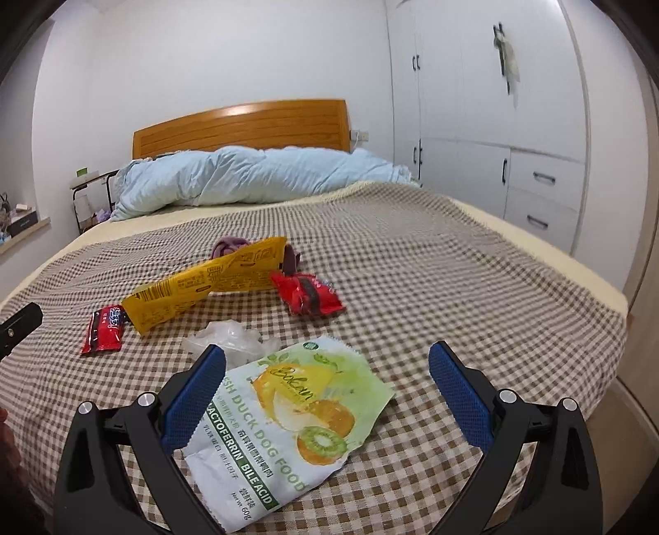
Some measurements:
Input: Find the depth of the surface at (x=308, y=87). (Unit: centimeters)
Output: 162.6
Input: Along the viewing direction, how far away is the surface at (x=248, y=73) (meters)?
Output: 1.465
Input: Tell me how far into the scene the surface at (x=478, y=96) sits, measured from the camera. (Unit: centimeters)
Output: 92.2
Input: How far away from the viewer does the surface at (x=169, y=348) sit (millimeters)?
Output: 228
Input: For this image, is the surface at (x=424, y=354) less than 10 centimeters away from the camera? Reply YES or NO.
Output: NO
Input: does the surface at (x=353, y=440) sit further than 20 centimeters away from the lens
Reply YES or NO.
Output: NO
